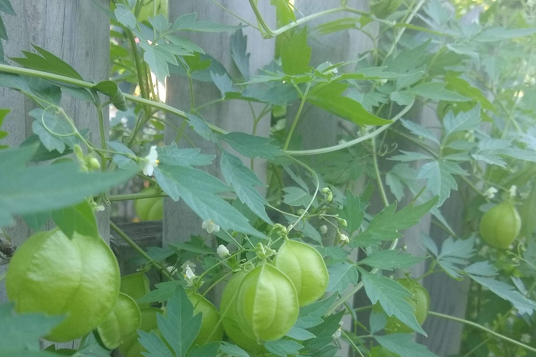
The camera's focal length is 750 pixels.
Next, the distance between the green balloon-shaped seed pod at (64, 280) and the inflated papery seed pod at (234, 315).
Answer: As the crow flies, the green balloon-shaped seed pod at (64, 280) to the inflated papery seed pod at (234, 315) is 8.7 cm.
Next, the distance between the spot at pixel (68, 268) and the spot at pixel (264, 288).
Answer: As the crow flies, the spot at pixel (68, 268) to the spot at pixel (264, 288) is 7.5 cm.
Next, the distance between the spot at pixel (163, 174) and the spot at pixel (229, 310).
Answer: As the crow flies, the spot at pixel (163, 174) to the spot at pixel (229, 310) is 6.9 cm.
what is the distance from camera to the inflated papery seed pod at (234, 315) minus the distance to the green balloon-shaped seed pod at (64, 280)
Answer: Measured from the camera, the inflated papery seed pod at (234, 315) sits behind the green balloon-shaped seed pod at (64, 280) by 6.9 cm.
